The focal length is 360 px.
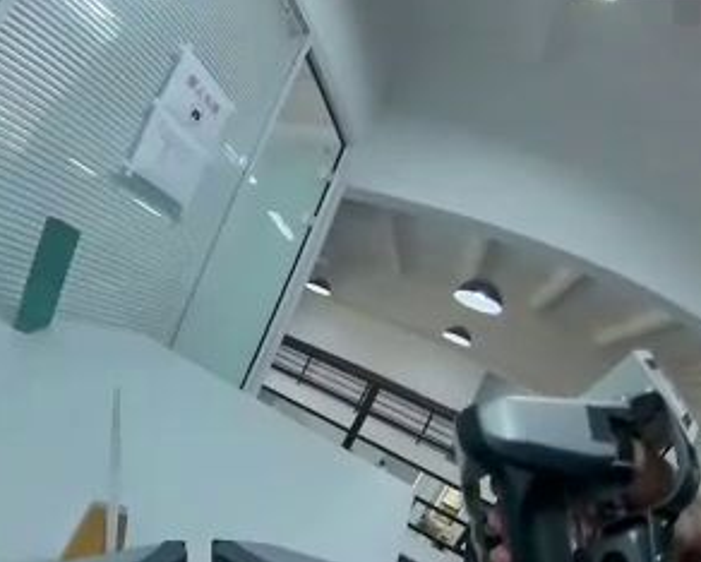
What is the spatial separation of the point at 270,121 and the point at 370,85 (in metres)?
1.274

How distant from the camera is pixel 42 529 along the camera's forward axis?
155mm

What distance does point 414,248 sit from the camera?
16.479ft

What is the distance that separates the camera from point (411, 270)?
16.206 feet

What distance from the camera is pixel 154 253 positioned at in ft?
3.855

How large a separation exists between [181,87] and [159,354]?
2.934 ft

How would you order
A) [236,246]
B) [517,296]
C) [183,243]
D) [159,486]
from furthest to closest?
[517,296] > [236,246] > [183,243] > [159,486]

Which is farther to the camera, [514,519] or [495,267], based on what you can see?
[495,267]

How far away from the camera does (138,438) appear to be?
0.386 meters

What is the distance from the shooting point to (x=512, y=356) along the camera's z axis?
15.649 ft

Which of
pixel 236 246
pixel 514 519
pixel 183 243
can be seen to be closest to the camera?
pixel 514 519

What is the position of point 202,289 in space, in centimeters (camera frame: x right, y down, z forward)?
(-63.5, 2.1, 151.4)

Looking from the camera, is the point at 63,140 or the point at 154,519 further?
the point at 63,140

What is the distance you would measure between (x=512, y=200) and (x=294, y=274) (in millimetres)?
1485

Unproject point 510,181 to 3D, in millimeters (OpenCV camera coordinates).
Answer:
(1052, -657, 2511)

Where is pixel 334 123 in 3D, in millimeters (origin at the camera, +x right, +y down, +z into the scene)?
(-61, -1010, 2393)

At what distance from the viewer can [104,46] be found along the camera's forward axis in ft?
2.619

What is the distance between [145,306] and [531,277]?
4.825 metres

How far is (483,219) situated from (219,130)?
1.734 m

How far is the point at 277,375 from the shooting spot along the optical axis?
3.426 metres

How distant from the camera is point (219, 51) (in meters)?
1.229

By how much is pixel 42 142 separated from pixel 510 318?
5104 millimetres

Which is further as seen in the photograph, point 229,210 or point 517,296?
point 517,296
